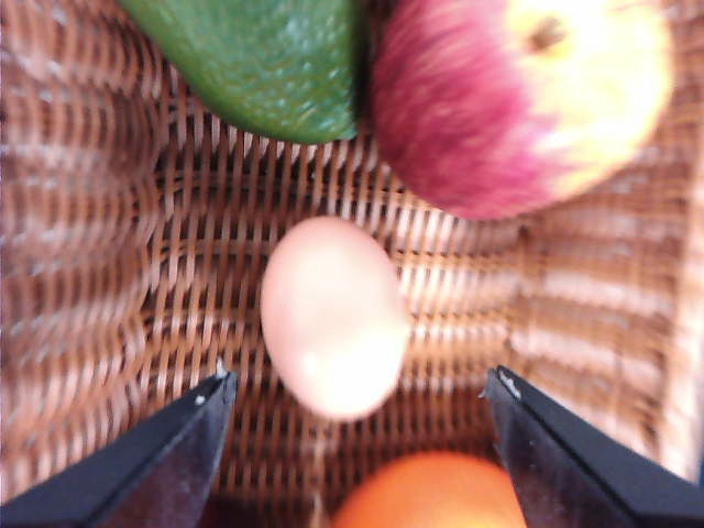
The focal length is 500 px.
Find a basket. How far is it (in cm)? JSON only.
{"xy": [147, 211], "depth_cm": 15.5}
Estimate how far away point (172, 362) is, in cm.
16.7
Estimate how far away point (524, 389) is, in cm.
11.2
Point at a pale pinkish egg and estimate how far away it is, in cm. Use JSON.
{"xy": [336, 327], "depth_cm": 13.5}
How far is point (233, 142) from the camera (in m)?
0.164
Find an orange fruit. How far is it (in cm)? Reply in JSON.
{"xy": [426, 490], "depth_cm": 14.7}
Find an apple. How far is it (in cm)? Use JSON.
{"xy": [509, 103], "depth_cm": 10.5}
